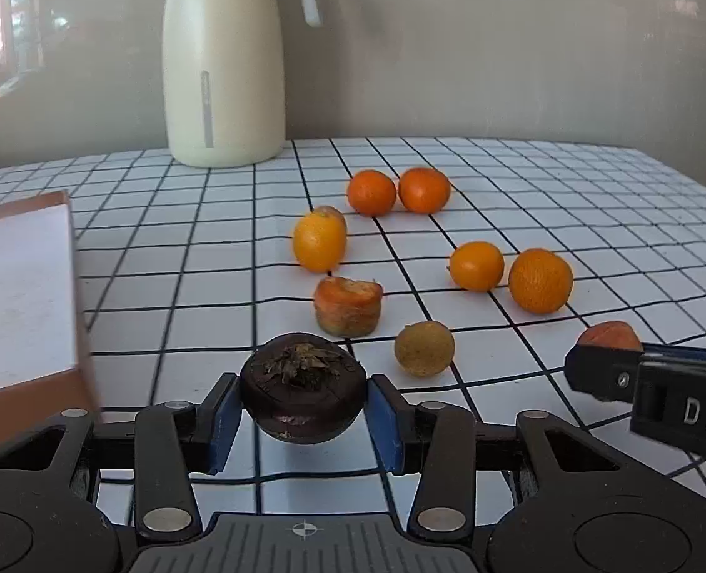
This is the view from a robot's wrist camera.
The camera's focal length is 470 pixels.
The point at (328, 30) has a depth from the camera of 54.1 cm.
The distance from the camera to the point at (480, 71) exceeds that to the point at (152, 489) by 53.6 cm.
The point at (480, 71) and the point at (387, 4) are 16.4 cm apart.
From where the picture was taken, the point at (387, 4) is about 53.6 cm away.
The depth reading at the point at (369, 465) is 17.3 cm.
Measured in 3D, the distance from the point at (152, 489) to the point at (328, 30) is 59.8 cm.
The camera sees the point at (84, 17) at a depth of 46.4 cm.
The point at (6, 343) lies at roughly 20.9 cm from the camera.
